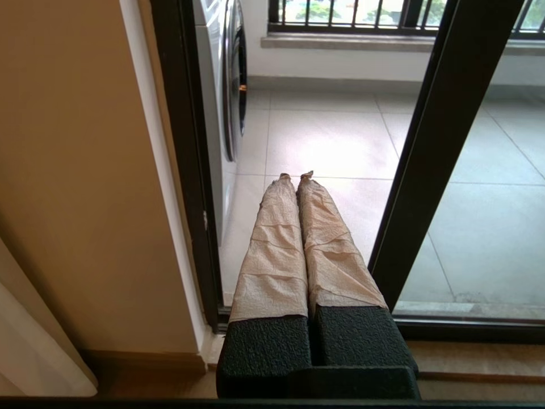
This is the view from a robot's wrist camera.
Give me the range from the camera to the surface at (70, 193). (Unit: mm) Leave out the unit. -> 663
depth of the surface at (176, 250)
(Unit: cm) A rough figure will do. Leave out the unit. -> 74
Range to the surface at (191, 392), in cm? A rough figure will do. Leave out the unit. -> 104
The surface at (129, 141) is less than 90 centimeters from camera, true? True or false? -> true
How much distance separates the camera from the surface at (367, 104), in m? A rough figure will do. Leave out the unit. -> 2.28
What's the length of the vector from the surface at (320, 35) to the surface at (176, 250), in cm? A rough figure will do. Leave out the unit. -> 206
